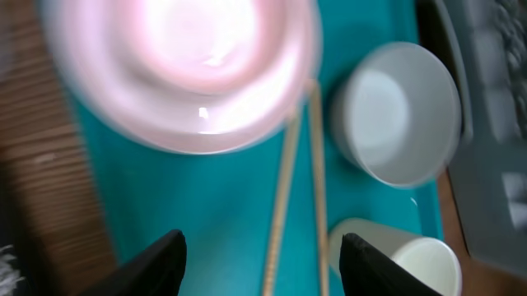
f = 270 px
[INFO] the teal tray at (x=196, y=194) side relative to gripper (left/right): Left
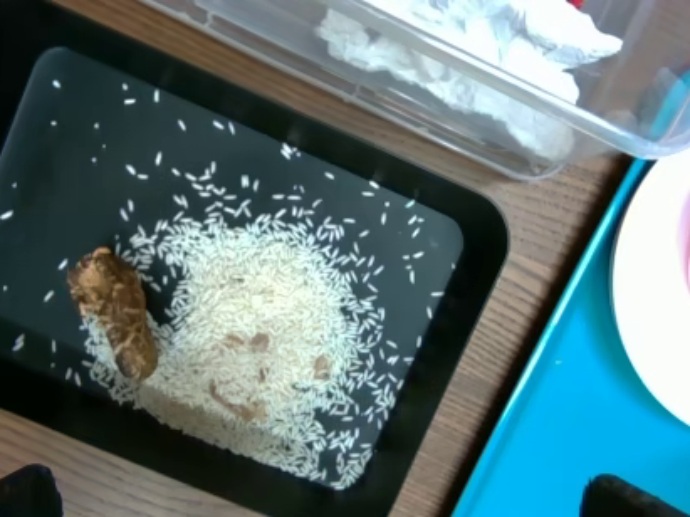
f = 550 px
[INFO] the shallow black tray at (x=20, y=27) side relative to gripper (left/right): Left
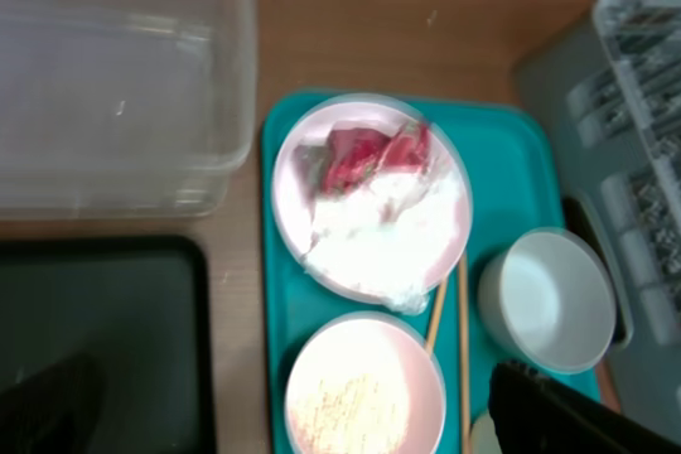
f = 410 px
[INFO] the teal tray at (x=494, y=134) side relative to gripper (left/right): Right
